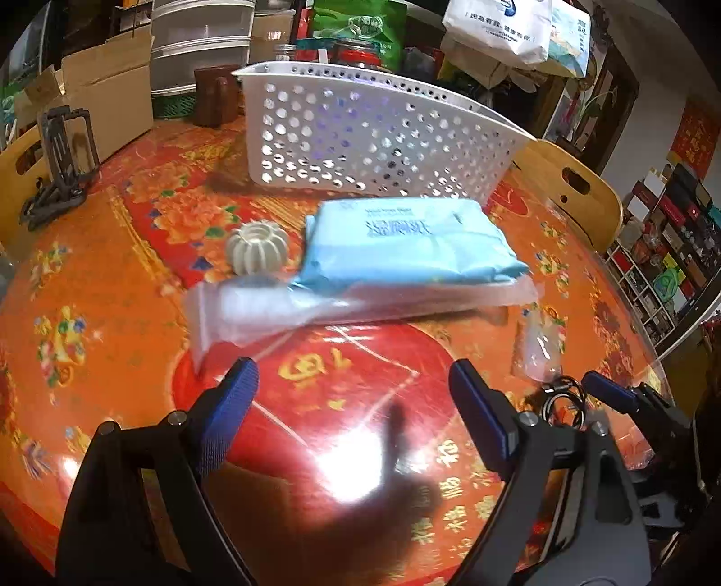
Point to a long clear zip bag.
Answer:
(316, 307)

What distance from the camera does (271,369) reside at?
0.496 feet

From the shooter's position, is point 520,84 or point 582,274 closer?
point 582,274

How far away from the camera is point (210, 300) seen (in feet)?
0.477

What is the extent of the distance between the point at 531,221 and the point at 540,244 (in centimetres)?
6.3

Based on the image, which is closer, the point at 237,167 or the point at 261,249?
the point at 261,249

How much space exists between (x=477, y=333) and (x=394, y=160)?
16.8 cm

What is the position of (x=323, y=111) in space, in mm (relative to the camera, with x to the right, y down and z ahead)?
(-24, -142, 194)

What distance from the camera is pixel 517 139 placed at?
0.706 feet

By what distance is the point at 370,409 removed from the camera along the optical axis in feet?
0.481

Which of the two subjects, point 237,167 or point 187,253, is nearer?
point 187,253

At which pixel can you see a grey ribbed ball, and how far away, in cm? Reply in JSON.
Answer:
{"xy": [257, 250], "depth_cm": 16.6}

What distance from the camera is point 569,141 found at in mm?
1496

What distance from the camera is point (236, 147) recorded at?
33.0cm

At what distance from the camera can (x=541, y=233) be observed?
33.8 centimetres

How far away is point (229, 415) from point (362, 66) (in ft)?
2.133

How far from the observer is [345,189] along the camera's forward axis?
10.44 inches

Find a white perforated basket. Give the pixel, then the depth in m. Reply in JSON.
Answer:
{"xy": [374, 135], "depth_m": 0.216}

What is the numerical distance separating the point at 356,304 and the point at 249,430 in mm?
96

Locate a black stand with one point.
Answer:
(63,153)

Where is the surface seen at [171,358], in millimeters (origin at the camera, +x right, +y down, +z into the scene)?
(-111, 45, 139)
